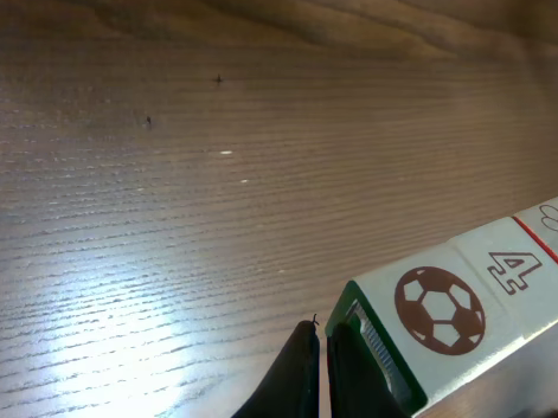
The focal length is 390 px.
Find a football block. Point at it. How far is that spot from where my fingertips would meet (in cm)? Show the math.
Where the fingertips would meet: pixel (321, 341), depth ≈ 9.5 cm
Football block: pixel (447, 309), depth ≈ 8.5 cm
Forward = object depth − fingertip depth = 8.5 − 9.5 = -1.0 cm
Right of the fingertips ≈ 2.8 cm
Down from the fingertips ≈ -1.1 cm
Straight-line distance = √(forward² + right² + down²) = √((-1.0)² + 2.8² + (-1.1)²) = 3.2 cm
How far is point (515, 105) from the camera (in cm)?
29.9
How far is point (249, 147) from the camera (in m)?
0.202
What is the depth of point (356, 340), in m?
0.081
